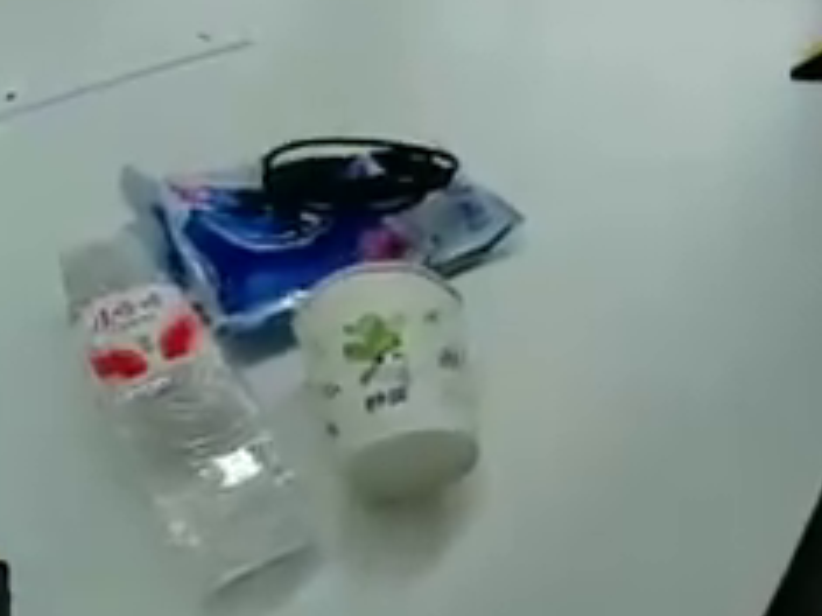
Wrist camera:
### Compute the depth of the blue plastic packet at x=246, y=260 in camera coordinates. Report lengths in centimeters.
~37 centimeters

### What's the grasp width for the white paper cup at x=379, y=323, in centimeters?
~7 centimeters

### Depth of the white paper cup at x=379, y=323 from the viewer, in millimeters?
~293 millimeters

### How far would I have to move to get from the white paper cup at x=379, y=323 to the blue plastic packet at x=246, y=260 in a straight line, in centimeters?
~10 centimeters

